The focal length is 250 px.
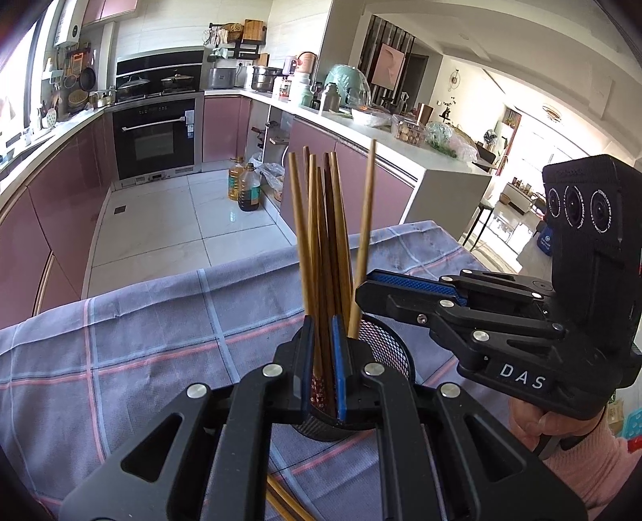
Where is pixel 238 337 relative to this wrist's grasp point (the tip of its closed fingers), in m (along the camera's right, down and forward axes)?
(-0.092, 0.050, 0.117)

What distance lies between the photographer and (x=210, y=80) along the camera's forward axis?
163.6cm

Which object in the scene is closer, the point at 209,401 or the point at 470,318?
the point at 209,401

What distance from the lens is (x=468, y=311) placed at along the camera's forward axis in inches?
3.77

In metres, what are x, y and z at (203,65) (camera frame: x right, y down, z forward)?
(-1.173, -1.903, 1.635)

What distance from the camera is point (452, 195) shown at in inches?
31.19

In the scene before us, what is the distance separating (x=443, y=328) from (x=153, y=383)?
0.253m

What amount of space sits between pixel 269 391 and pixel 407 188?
2.363 feet

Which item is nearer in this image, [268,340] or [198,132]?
[268,340]

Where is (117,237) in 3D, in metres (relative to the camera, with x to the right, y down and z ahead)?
(-1.392, -0.145, 1.232)

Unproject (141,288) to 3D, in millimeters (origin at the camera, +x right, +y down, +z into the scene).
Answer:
(-220, 36, 239)

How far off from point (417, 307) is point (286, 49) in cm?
237.5

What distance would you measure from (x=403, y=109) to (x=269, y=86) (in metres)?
1.579

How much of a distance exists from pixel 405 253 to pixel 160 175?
228.9 cm

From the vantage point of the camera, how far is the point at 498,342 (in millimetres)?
74

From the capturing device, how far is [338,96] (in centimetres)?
112.0

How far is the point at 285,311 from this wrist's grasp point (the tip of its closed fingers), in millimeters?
163

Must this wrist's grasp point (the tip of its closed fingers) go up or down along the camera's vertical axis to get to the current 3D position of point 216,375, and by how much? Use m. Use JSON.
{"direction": "down", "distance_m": 0.081}

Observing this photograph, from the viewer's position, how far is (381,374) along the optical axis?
2.95 inches

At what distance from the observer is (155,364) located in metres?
0.191

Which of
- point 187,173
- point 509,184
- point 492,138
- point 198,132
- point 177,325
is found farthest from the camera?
point 492,138

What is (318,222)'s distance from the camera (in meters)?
0.157

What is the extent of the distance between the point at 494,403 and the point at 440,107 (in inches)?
197.61

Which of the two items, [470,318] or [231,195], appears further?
[231,195]

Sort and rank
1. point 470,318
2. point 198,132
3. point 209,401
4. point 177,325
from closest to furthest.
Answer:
point 209,401 < point 470,318 < point 177,325 < point 198,132

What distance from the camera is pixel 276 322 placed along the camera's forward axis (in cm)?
27.2

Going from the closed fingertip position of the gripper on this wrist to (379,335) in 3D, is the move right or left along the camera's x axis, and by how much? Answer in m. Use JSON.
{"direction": "right", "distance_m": 0.044}
